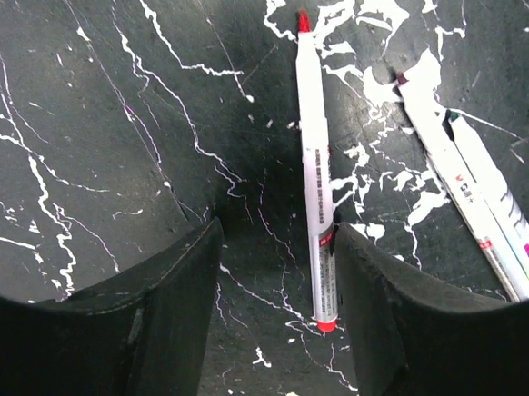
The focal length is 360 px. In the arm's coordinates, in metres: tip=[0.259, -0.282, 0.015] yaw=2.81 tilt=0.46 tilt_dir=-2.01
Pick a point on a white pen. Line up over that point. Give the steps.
White pen: pixel (488, 177)
Spot straight below the gripper: (276, 224)
Offset right in the picture ≈ 0.079 m
Offset up in the picture ≈ 0.024 m
Picture right, in the arm's axes = (cos(yaw), sin(yaw)) = (cos(2.81), sin(2.81)) = (-0.946, 0.326)
Picture up, in the arm's axes = (-sin(yaw), cos(yaw)) = (-0.326, -0.946)
Move = offset right * picture right + offset up * picture up = 0.079 * (-0.946, 0.326) + 0.024 * (-0.326, -0.946) = (-0.083, 0.003) m
Goal = tip + move = (0.259, -0.282) + (-0.083, 0.003) = (0.176, -0.279) m
Length of the move = sqrt((-0.083)^2 + 0.003^2) = 0.083 m
Lined up before the move (within 0.02 m)? 0.083 >= 0.02, so no
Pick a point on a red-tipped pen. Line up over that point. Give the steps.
Red-tipped pen: pixel (304, 19)
Spot straight below the gripper: (276, 224)
Offset right in the picture ≈ 0.009 m
Offset up in the picture ≈ 0.078 m
Picture right, in the arm's axes = (cos(yaw), sin(yaw)) = (cos(2.81), sin(2.81)) = (-0.946, 0.326)
Picture up, in the arm's axes = (-sin(yaw), cos(yaw)) = (-0.326, -0.946)
Move = offset right * picture right + offset up * picture up = 0.009 * (-0.946, 0.326) + 0.078 * (-0.326, -0.946) = (-0.034, -0.071) m
Goal = tip + move = (0.259, -0.282) + (-0.034, -0.071) = (0.225, -0.353) m
Length of the move = sqrt((-0.034)^2 + (-0.071)^2) = 0.079 m
Lined up before the move (within 0.02 m)? 0.079 >= 0.02, so no
